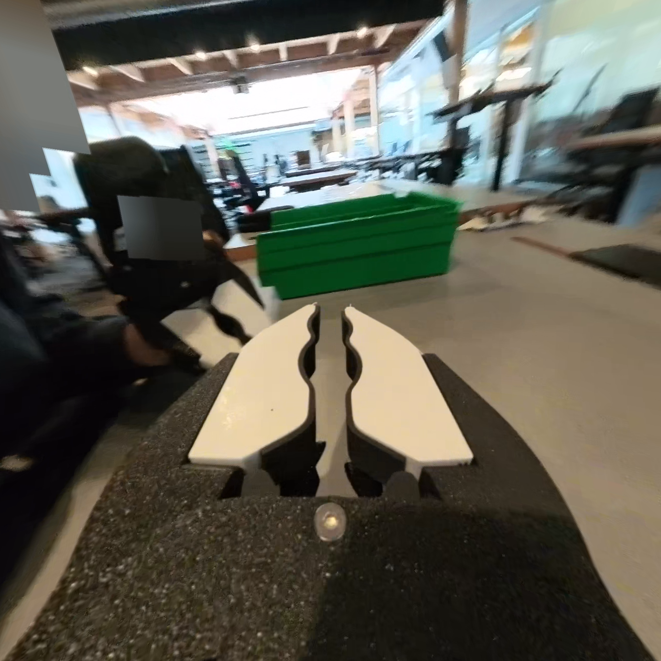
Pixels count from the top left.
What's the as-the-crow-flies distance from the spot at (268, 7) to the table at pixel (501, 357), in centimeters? 568.0 centimeters
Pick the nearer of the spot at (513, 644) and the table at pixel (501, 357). the spot at (513, 644)
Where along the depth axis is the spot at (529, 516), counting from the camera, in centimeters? 5.3 centimeters
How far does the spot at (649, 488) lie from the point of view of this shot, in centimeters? 14.8 centimeters
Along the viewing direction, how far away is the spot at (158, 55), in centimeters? 380.7 centimeters
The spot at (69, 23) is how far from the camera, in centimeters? 322.3 centimeters
